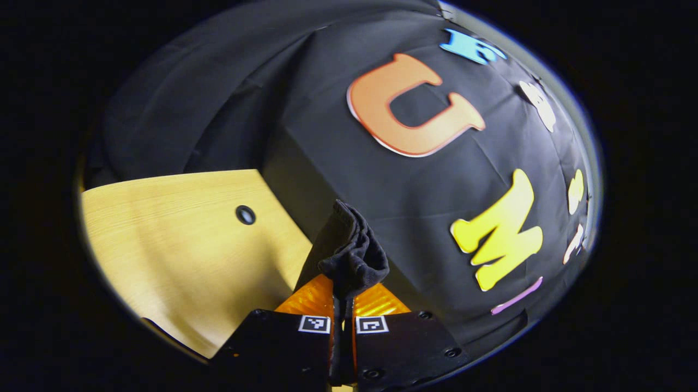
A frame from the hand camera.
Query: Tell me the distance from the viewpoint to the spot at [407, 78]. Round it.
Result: 0.28 m.
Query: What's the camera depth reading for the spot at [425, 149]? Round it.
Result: 0.34 m from the camera.
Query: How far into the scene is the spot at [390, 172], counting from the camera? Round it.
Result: Maybe 0.37 m.
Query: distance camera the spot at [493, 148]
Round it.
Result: The depth is 0.29 m.
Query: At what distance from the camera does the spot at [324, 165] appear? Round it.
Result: Looks like 0.41 m.
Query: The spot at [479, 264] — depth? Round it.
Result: About 0.36 m from the camera.
